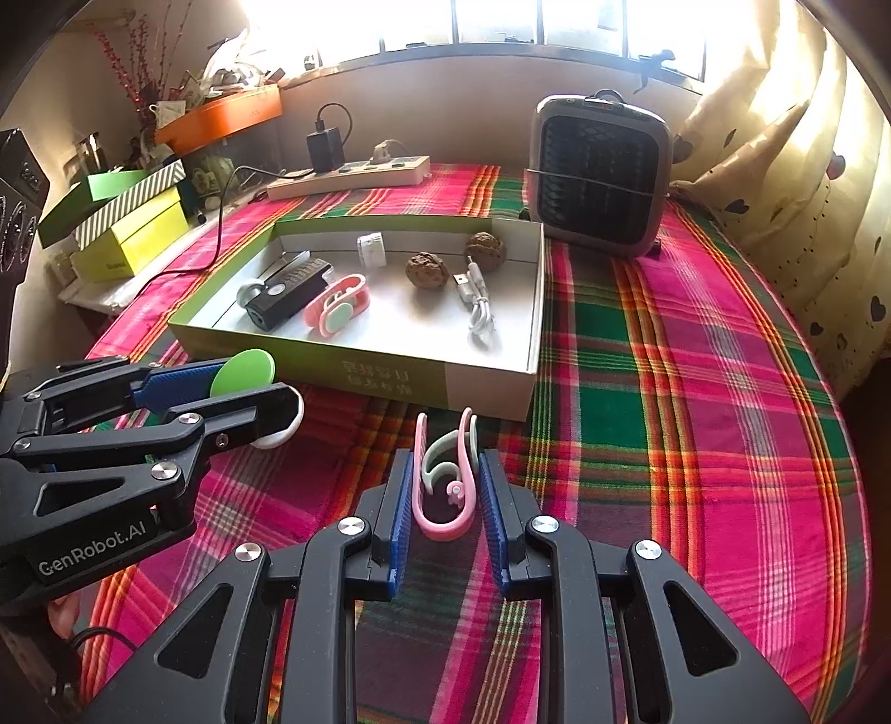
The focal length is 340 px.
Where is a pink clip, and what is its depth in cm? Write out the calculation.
Location: (344, 300)
Opposite edges: (310, 327), (366, 282)
Span in the image = √((366 - 310)² + (327 - 282)²) = 72 px
Physical span ≈ 4.6 cm
Distance = focal length × physical span / span in the image = 340 × 4.6 / 72 = 21.7 cm
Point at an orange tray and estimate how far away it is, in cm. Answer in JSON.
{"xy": [218, 119], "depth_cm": 36.1}
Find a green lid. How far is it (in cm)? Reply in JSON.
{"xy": [251, 368], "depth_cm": 12.2}
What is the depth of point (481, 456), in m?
0.11
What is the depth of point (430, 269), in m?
0.21
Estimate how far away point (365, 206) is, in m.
0.35
